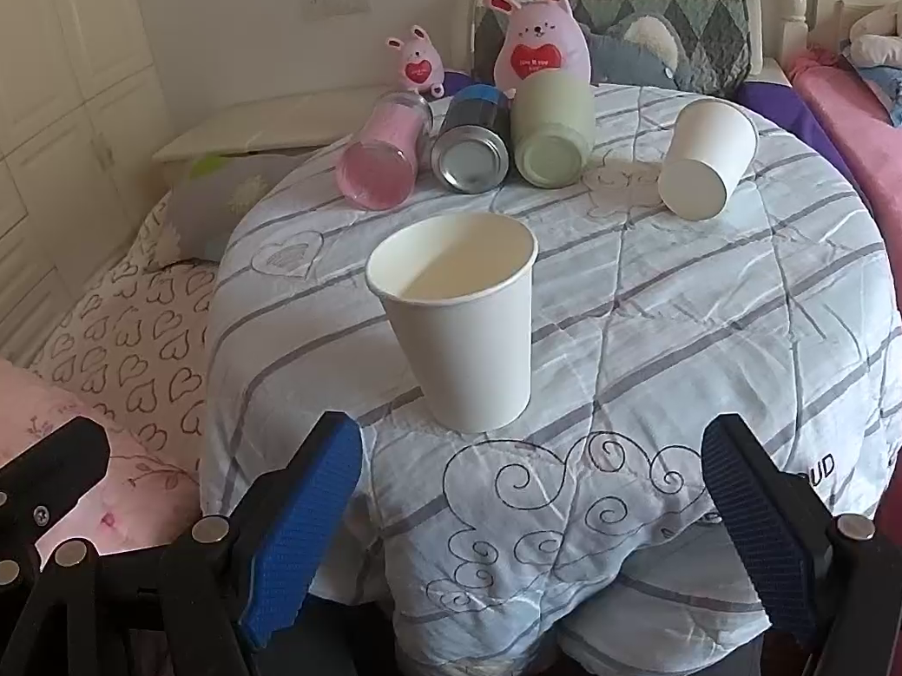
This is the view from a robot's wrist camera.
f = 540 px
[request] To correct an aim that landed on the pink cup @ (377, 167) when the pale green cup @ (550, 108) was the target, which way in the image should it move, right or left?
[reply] right
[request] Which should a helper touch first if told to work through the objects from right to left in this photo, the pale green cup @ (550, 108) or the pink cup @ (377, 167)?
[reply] the pale green cup
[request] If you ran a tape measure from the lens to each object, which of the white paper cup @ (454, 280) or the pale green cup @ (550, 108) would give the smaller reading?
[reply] the white paper cup
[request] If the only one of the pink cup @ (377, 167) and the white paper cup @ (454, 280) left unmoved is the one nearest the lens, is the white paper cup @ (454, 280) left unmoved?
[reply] yes
